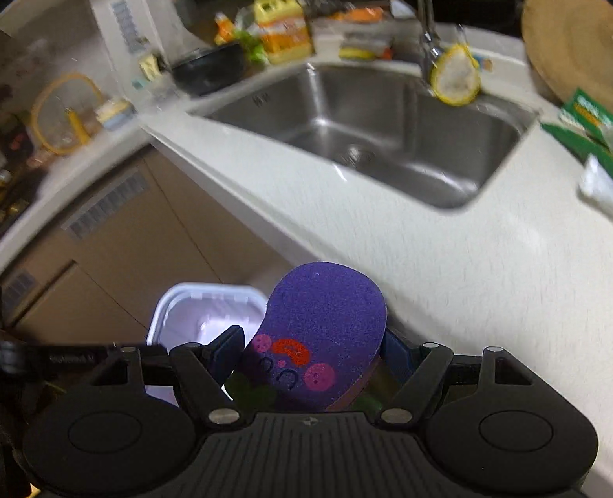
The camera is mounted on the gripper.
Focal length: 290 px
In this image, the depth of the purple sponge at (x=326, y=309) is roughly 12.3 cm.
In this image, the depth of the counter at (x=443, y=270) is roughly 18.9 cm.
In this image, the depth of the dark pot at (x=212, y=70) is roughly 62.8 cm.
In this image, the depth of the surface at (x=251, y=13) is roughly 66.0 cm.
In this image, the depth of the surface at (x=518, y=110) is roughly 37.5 cm.
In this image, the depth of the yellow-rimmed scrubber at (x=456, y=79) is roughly 41.9 cm.
